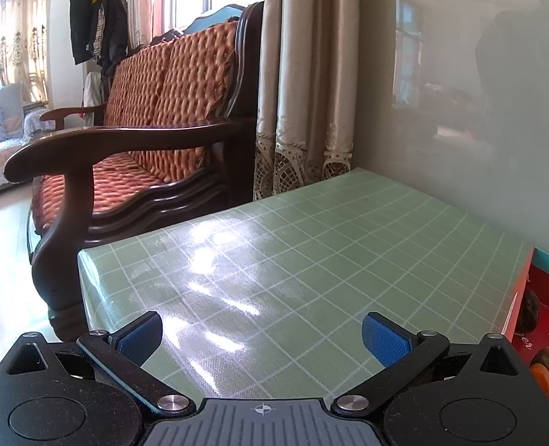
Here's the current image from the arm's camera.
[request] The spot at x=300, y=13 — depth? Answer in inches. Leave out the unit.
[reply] 18.8
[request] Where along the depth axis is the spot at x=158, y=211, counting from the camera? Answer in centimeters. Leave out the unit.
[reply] 64.4
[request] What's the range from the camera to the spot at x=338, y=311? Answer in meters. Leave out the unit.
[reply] 0.241
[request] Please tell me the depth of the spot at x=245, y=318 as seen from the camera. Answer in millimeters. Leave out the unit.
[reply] 229
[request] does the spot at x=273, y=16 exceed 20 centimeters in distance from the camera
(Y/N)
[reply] Y
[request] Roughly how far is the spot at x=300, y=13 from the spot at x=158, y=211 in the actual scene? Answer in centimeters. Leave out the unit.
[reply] 50.9
